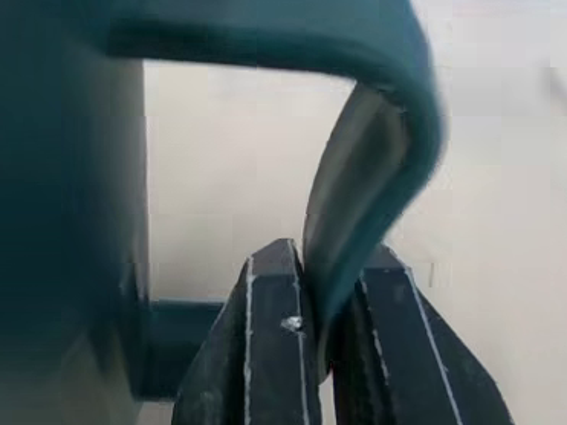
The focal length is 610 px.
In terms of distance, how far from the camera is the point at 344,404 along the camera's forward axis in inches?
2.91

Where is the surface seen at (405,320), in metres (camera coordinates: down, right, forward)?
(0.012, 0.014, 0.070)

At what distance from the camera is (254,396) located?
0.204 ft

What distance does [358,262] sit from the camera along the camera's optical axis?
0.231 feet

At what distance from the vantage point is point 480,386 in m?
0.067

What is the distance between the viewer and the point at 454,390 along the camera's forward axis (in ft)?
0.215

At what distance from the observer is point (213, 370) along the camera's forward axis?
2.60 inches

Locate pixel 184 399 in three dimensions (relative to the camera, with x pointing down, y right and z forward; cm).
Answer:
(2.0, -1.1, 6.5)

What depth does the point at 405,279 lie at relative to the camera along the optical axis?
0.076 m

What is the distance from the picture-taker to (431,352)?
68 mm

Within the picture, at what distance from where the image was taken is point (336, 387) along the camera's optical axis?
0.254ft

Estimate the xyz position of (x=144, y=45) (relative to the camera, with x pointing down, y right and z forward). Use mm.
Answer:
(-15, -13, 54)
